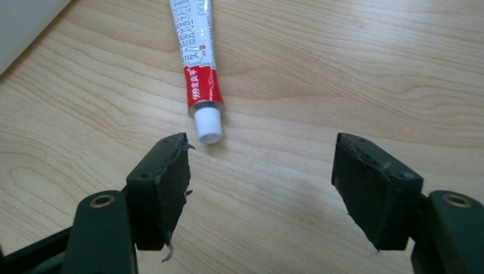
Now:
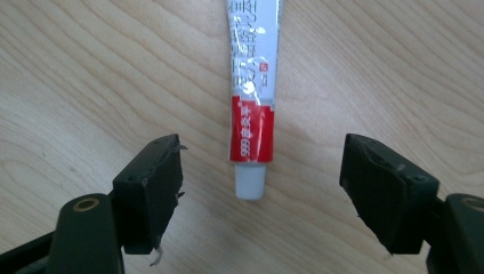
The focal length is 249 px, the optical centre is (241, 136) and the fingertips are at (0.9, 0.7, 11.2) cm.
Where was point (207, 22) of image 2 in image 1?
[165, 45]
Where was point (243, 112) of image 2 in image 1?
[191, 73]
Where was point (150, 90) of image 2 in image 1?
[129, 92]
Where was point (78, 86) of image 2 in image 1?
[78, 102]
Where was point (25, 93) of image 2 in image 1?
[40, 115]
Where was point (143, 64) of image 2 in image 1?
[125, 78]
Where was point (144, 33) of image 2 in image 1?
[125, 61]
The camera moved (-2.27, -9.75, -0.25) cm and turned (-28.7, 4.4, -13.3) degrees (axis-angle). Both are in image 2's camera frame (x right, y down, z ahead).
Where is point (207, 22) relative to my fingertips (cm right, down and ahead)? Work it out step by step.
Match in image 1: (165, 45)
Lens distortion: small
Without the rotation = (165, 45) rotated by (28.7, -4.4, 13.3) degrees = (157, -185)
Shift in y = -185 − 22 = -207 px
Pixels from centre = -185 − 136 = -321 px
Depth = (focal length × move down − pixels from centre × move ahead) / shift = (249 × (-9.75) − (-321) × (-0.25)) / (-207) = (-2427.75 − 80.25) / (-207) = -2508 / (-207) = 12.1 cm
Right of the camera = (x − centre x) × depth / focal length = (207 − 241) × 12.1 / 249 = -1.7 cm
Down from the camera = (y − centre y) × depth / focal length = (22 − 136) × 12.1 / 249 = -5.5 cm
From the fingertips = (right, down, depth) − fingertips = (-1.7, -5.5, 12.1) − (0.9, 0.7, 11.2) = (-2.6, -6.2, 0.9) cm
Would the fingertips close on that exact spot? no
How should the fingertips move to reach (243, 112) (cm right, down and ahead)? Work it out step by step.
Match in image 1: (191, 73)
Lens distortion: small
Without the rotation = (191, 73) rotated by (28.7, -4.4, 13.3) degrees = (190, -116)
Shift in y = -116 − 112 = -228 px
Pixels from centre = -116 − 136 = -252 px
Depth = (focal length × move down − pixels from centre × move ahead) / shift = (249 × (-9.75) − (-252) × (-0.25)) / (-228) = (-2427.75 − 63) / (-228) = -2490.75 / (-228) = 10.9 cm
Right of the camera = (x − centre x) × depth / focal length = (243 − 241) × 10.9 / 249 = 0.1 cm
Down from the camera = (y − centre y) × depth / focal length = (112 − 136) × 10.9 / 249 = -1.1 cm
From the fingertips = (right, down, depth) − fingertips = (0.1, -1.1, 10.9) − (0.9, 0.7, 11.2) = (-0.8, -1.8, -0.3) cm
Would the fingertips close on that exact spot? maybe
